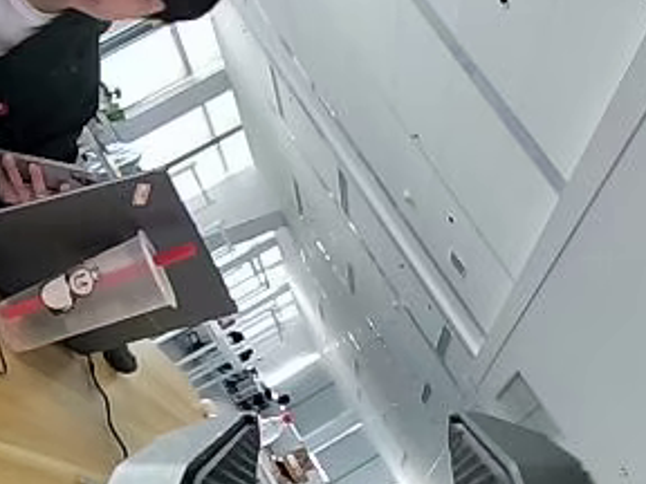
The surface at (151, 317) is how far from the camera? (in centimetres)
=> 83.6
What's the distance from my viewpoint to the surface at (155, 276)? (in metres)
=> 0.715
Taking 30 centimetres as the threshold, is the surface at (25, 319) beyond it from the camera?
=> yes
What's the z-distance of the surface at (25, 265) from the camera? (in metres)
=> 0.739
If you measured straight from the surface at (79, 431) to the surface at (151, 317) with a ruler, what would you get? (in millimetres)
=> 166
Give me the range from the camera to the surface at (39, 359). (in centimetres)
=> 75.7
